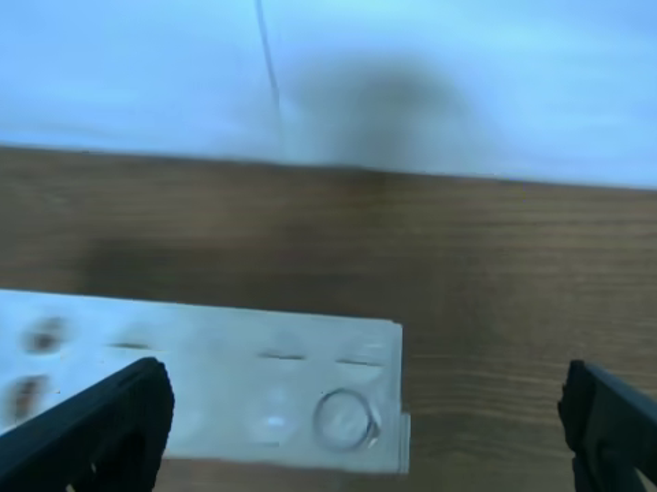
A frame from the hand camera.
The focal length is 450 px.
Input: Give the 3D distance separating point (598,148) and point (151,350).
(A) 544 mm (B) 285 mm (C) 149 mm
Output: (B) 285 mm
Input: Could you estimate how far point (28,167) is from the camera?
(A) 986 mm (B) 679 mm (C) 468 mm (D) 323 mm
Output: (D) 323 mm
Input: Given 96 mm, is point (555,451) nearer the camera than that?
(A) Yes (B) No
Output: (B) No
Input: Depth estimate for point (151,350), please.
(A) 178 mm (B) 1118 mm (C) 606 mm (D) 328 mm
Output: (A) 178 mm
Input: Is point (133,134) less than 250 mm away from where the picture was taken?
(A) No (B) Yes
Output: (A) No
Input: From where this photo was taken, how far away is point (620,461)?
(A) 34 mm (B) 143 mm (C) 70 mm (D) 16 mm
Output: (C) 70 mm
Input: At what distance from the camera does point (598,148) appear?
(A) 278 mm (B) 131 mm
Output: (A) 278 mm
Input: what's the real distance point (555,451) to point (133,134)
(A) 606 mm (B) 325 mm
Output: (B) 325 mm
